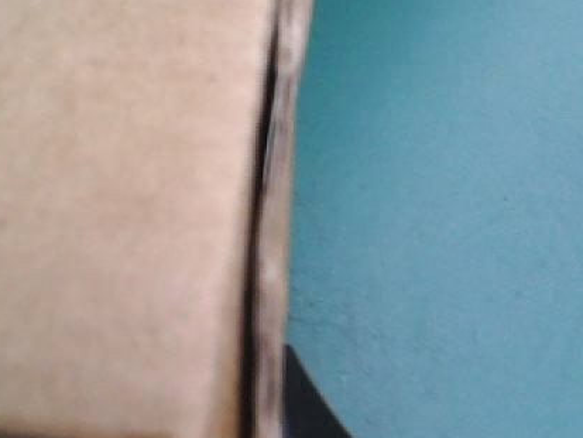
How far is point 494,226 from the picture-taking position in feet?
0.85

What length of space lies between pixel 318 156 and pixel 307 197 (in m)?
0.02

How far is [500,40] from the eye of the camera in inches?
11.62

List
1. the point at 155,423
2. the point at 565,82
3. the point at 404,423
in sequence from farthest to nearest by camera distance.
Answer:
the point at 565,82 > the point at 404,423 > the point at 155,423

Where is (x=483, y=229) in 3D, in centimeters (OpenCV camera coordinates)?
(6.9, 0.4, 26.0)

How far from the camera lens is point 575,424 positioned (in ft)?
0.77

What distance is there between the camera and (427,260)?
0.835ft

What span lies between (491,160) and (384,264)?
0.06m

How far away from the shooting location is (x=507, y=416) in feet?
0.77

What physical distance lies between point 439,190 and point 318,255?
2.07 inches

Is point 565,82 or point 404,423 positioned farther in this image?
point 565,82

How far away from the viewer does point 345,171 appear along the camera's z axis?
268mm

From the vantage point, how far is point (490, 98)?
28.3cm

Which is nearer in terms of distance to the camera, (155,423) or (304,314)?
(155,423)

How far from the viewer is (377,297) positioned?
0.814 feet

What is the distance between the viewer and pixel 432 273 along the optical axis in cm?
25.2

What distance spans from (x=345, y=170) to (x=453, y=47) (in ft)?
0.24

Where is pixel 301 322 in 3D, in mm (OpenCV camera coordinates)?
(3, 36, 244)

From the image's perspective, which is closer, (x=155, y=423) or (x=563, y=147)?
(x=155, y=423)

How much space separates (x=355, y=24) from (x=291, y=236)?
0.331ft

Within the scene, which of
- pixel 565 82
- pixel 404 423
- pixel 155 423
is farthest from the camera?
pixel 565 82

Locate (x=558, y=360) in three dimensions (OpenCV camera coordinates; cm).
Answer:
(8.8, 4.7, 24.1)
